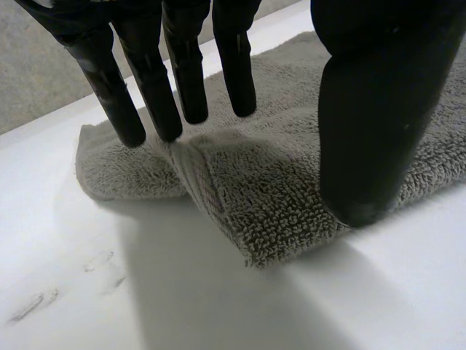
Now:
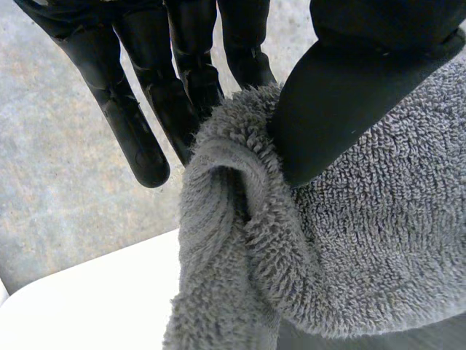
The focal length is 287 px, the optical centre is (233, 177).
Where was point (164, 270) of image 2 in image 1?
[80, 118]
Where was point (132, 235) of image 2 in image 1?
[45, 103]
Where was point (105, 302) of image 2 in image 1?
[17, 151]
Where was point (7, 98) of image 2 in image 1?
out of view
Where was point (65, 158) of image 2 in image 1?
out of view
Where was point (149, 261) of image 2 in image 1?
[65, 117]
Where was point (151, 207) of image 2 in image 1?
[59, 68]
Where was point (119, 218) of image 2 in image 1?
[23, 83]
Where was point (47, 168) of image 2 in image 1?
out of view
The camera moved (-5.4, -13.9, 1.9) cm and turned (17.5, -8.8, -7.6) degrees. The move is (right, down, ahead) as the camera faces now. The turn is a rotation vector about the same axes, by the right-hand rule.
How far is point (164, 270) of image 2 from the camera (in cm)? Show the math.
In image 1: (80, 118)
Lens distortion: small
Without the rotation = (80, 118) rotated by (-17.5, 8.8, 7.6) degrees = (138, 192)
Disparity in y = 192 − 270 = -78 px
Pixels from centre = 192 − 177 = 15 px
Depth = (focal length × move down − pixels from centre × move ahead) / disparity = (287 × (-13.9) − 15 × 1.9) / (-78) = (-3989.3 − 28.5) / (-78) = -4017.8 / (-78) = 51.5 cm
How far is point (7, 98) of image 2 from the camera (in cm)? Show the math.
In image 1: out of view, so can't triangulate
Depth by eye ≈ 53.8 cm
